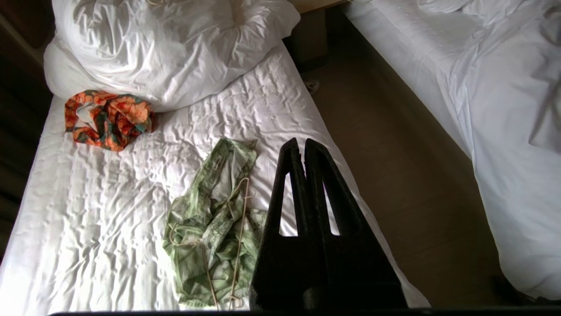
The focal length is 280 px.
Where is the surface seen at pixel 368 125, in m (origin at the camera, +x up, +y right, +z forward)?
(0.213, 0.530, 1.715)

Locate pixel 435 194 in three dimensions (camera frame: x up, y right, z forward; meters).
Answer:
(-0.168, 0.766, 1.397)

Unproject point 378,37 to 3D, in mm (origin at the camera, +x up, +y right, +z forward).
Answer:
(660, 518, 1492)

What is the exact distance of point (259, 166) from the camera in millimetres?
945

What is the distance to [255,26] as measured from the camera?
47.65 inches

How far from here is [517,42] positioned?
897 millimetres

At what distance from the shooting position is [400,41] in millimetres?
1312

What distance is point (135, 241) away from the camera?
88.0cm

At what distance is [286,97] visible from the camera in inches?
43.64

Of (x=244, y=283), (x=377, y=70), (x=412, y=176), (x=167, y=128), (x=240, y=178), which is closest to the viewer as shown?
(x=244, y=283)

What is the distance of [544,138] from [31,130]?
261.6cm

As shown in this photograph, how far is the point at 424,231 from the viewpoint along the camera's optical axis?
1.312 meters

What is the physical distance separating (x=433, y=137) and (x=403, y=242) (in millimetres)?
636

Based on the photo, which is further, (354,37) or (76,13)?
(354,37)

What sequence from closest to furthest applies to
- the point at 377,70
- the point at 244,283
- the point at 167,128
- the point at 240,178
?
the point at 244,283 → the point at 240,178 → the point at 167,128 → the point at 377,70

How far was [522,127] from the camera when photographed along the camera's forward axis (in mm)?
810

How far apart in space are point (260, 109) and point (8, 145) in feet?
5.518

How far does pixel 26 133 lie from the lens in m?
1.815

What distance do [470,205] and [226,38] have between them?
1.342 meters

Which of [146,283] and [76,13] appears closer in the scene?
[146,283]

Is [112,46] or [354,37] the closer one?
[112,46]

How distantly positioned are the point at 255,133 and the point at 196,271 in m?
0.504

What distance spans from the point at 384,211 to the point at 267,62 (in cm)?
90.4
